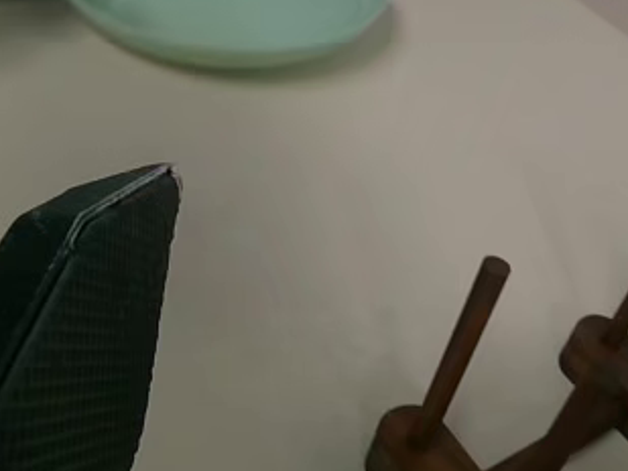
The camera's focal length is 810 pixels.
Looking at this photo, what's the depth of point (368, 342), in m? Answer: 0.307 metres
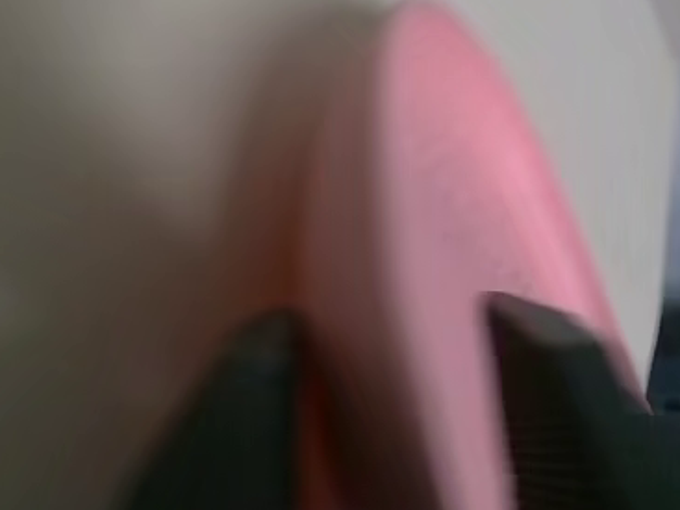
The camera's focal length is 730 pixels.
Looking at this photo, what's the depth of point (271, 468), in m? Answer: 0.068 metres
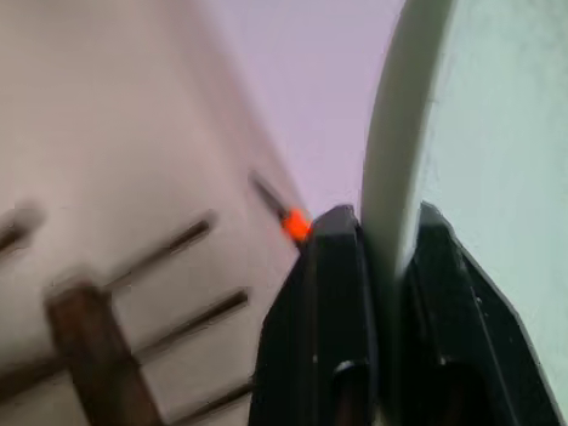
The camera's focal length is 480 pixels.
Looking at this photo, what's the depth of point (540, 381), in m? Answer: 0.061 metres
